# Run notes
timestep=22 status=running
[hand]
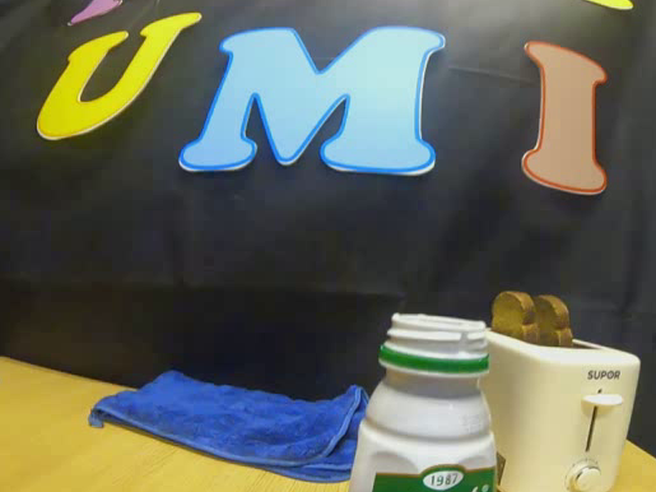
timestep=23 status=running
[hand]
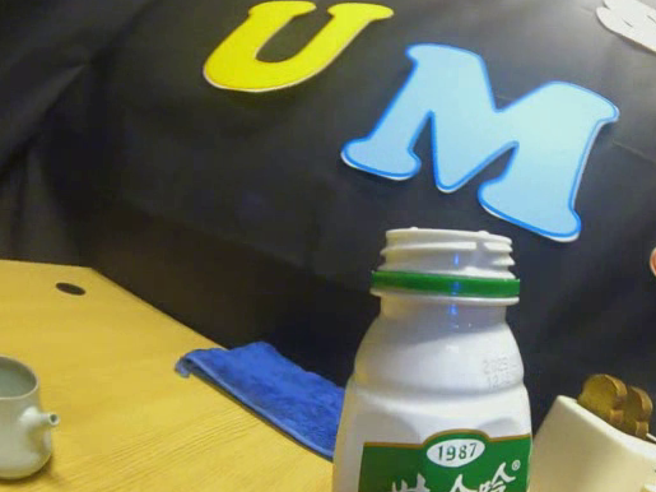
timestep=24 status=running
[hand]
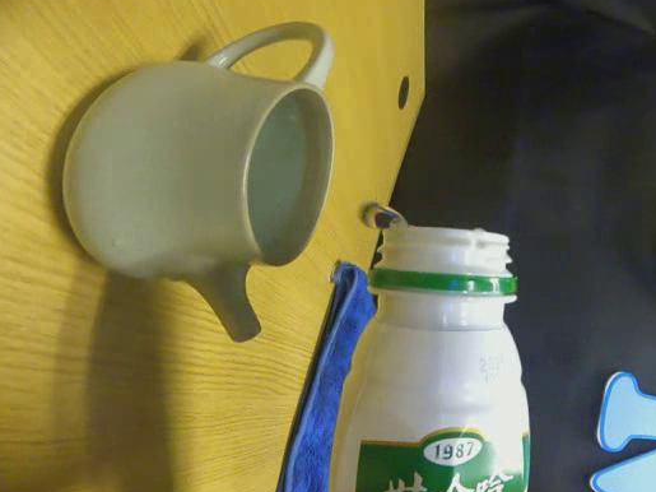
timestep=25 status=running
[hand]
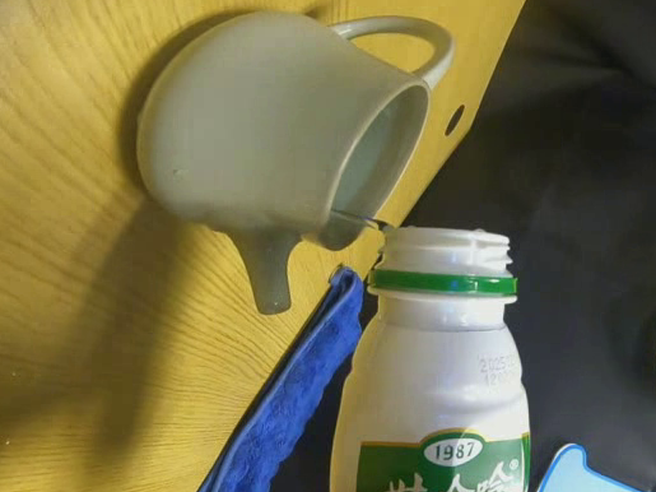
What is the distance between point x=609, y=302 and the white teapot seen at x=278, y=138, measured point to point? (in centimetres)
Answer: 54.8 centimeters
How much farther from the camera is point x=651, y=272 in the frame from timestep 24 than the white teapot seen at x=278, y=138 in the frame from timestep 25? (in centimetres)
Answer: 33.1 centimeters
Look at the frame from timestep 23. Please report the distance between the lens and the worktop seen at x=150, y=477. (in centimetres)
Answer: 24.2 centimeters
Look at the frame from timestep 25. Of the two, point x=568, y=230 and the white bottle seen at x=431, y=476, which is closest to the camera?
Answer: The white bottle seen at x=431, y=476
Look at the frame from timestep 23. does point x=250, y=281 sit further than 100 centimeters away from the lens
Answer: No
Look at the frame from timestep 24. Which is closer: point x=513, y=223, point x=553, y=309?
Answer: Point x=553, y=309
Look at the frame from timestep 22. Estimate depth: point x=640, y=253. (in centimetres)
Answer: 45.5 centimeters
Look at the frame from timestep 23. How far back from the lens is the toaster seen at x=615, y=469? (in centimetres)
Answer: 21.5 centimeters
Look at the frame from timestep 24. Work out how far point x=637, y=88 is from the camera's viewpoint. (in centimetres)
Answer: 52.1 centimeters
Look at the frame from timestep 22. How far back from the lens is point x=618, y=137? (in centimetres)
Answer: 47.7 centimeters
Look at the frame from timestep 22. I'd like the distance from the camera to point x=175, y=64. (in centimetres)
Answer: 56.6 centimeters
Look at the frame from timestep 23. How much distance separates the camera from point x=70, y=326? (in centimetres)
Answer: 47.2 centimeters
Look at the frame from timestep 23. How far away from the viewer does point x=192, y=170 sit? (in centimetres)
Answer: 63.9 centimeters
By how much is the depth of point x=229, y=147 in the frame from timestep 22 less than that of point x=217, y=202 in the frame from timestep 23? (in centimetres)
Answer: 9.4 centimeters
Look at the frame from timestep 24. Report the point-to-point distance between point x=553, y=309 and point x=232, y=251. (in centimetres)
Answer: 45.1 centimeters
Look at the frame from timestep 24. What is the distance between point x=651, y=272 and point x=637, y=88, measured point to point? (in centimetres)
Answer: 40.5 centimeters
